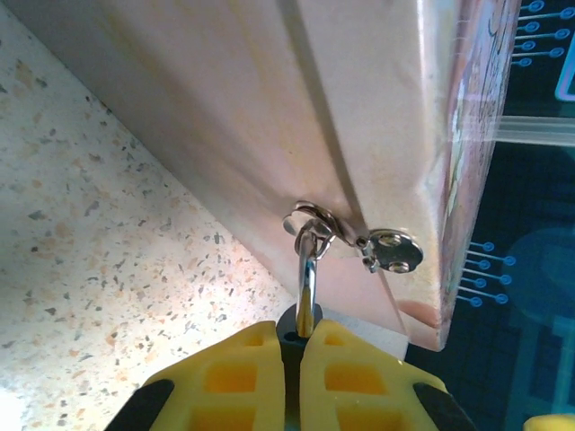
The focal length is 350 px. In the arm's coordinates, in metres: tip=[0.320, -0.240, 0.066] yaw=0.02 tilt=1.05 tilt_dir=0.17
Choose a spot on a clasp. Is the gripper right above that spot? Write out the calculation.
Clasp: at (314, 220)
Going straight down, the gripper lands at: (153, 286)
Gap right in the picture ~ 0.007 m
Gap up in the picture ~ 0.034 m
Picture right, in the arm's axes = (cos(yaw), sin(yaw)) = (cos(0.02), sin(0.02)) = (1.000, 0.020)
Picture up, in the arm's axes = (-sin(yaw), cos(yaw)) = (-0.020, 1.000)
Move = gap right * picture right + gap up * picture up = 0.007 * (1.000, 0.020) + 0.034 * (-0.020, 1.000) = (0.006, 0.034) m
Goal = tip + move = (0.320, -0.240) + (0.006, 0.034) = (0.326, -0.206) m
Length of the move = sqrt(0.006**2 + 0.034**2) = 0.035 m
Lined up (within 0.02 m)? 0.035 >= 0.02, so no
